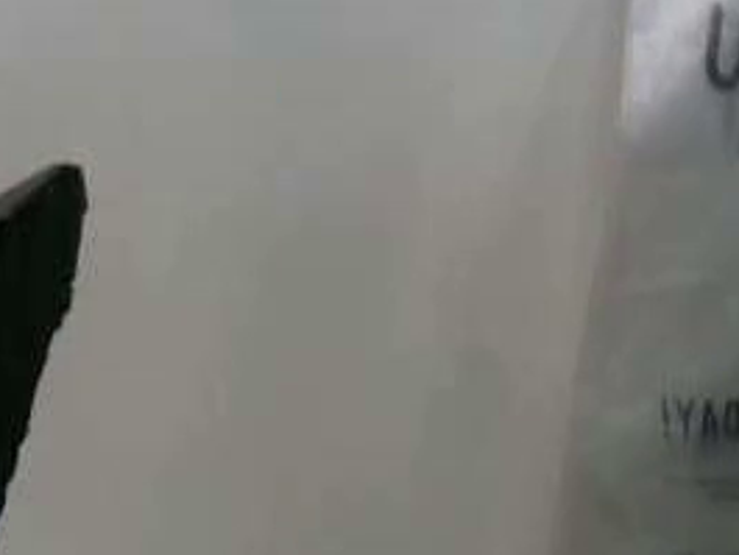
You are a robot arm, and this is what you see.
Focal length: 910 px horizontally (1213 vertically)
> Could you estimate how far the surface at column 168, row 218 is from the camera?
1: 109.1 centimetres
2: 49.6 centimetres
2
> Range to the surface at column 213, row 397?
1: 52.3 centimetres
2: 237.3 centimetres
3: 24.6 centimetres
4: 111.4 centimetres
1
> Which one is more in the foreground, the surface at column 723, row 244 or the surface at column 124, row 263?
1: the surface at column 723, row 244
2: the surface at column 124, row 263
1
> Depth estimate for the surface at column 422, row 85, please.
1: 95.2 centimetres
2: 190.7 centimetres
3: 47.5 centimetres
4: 23.7 centimetres
3
> What distance separates the surface at column 573, row 210 from the camera?
1: 25.1 centimetres
2: 49.2 centimetres
2
